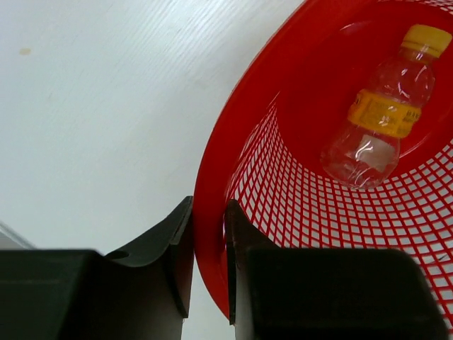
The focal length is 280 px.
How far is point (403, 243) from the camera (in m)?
0.230
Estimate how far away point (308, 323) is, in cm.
3.8
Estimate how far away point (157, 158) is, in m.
0.349
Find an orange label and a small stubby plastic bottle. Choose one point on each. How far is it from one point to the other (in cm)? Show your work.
Orange label: pixel (375, 112), depth ≈ 22.2 cm
Small stubby plastic bottle: pixel (361, 156), depth ≈ 23.4 cm
Gap across the image ≈ 3.5 cm
Depth gap = 23.4 - 22.2 = 1.2 cm
Straight-line distance = √(gap across the image² + depth gap²) = √(3.5² + 1.2²) = 3.7 cm
